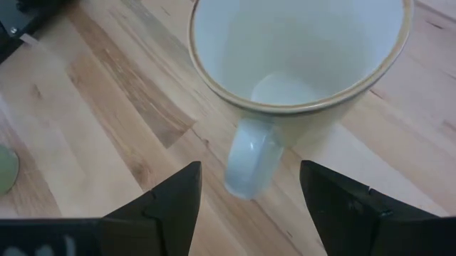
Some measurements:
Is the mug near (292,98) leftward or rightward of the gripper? right
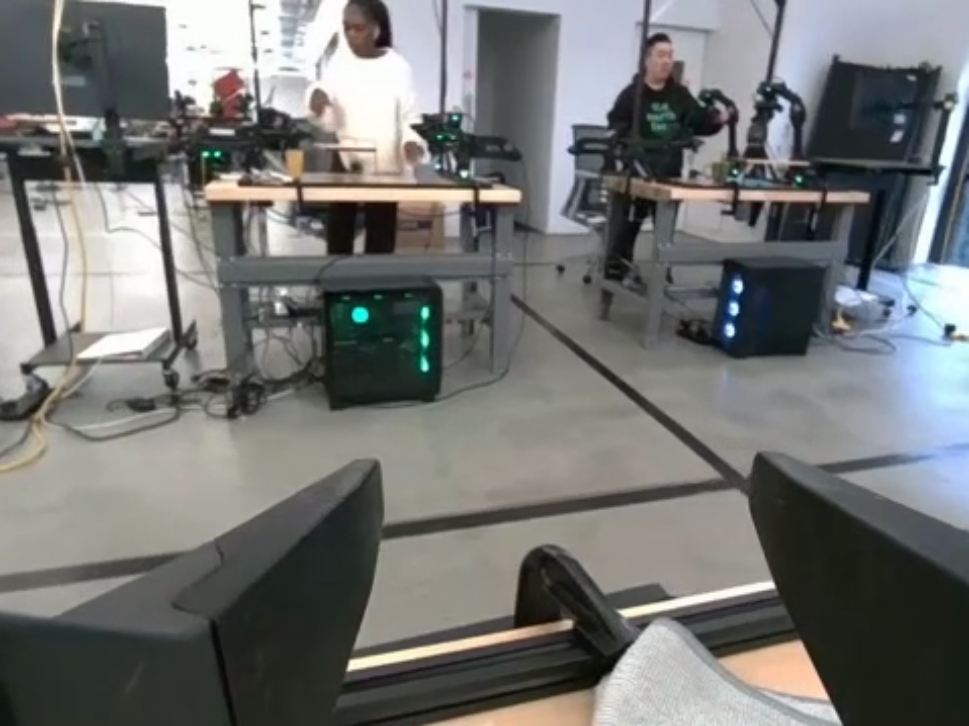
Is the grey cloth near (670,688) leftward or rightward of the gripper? right
